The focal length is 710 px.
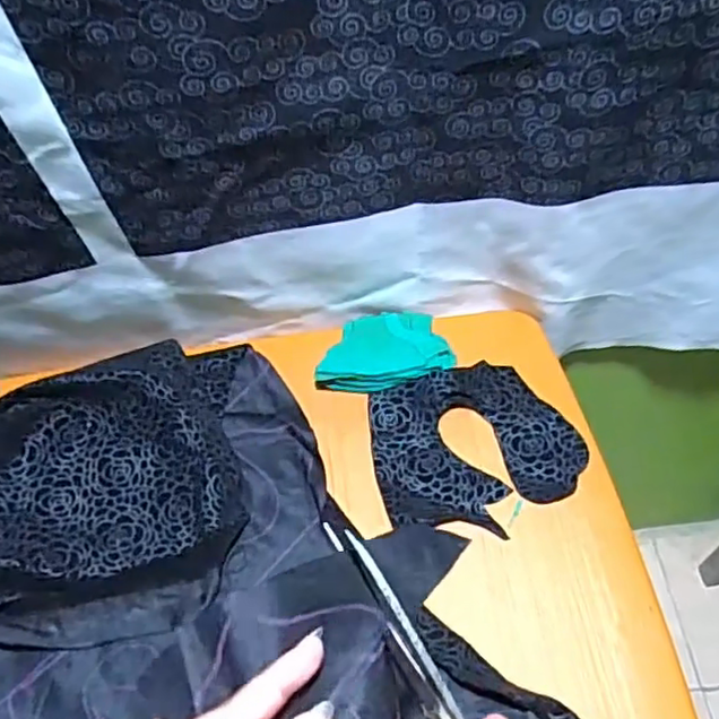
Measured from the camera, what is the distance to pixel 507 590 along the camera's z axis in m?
0.53

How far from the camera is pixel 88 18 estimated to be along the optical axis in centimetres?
37.9

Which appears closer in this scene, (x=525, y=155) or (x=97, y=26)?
(x=97, y=26)

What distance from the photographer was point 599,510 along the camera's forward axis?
551 millimetres

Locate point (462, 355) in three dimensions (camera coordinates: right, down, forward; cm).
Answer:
(9.4, -0.4, 64.2)

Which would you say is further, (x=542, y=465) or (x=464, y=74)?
(x=542, y=465)

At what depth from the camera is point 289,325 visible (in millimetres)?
672

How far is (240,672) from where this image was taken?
274 mm

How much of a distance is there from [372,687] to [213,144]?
1.120 feet

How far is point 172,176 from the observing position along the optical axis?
48.3cm

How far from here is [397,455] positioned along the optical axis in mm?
590

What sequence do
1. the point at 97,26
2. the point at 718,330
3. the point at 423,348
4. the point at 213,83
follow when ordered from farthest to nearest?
1. the point at 718,330
2. the point at 423,348
3. the point at 213,83
4. the point at 97,26

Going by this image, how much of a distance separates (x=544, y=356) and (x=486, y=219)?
139 millimetres

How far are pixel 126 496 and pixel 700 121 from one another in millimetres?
511

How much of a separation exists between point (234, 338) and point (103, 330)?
0.383 ft

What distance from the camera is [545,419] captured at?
595mm

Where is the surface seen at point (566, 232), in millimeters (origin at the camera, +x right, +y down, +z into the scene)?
(165, -101, 561)

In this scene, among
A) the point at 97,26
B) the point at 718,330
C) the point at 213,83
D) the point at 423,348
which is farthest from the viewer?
the point at 718,330

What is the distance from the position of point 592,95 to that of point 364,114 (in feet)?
0.49

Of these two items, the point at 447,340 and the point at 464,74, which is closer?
the point at 464,74

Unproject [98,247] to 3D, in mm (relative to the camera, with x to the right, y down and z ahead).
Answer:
(-192, -83, 533)

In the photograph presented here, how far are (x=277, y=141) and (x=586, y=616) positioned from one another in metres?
0.40

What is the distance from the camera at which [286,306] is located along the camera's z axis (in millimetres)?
637
